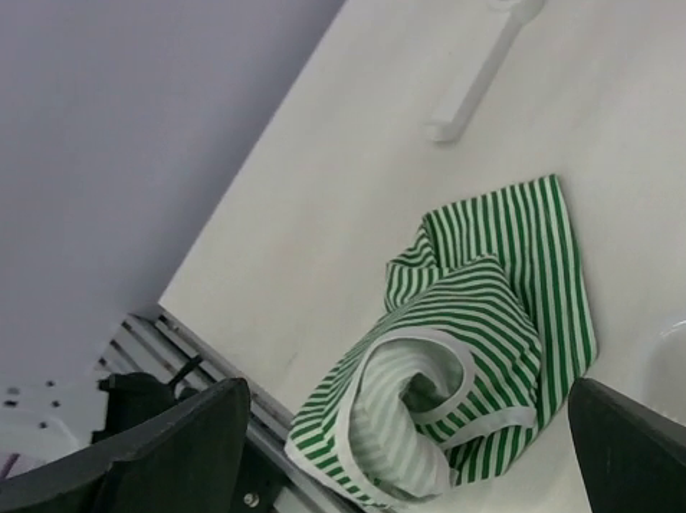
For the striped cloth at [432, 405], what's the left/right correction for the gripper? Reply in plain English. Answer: Roughly 1.4 cm to the right for the striped cloth.
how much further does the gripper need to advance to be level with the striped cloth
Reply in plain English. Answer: About 11.3 cm along the axis.
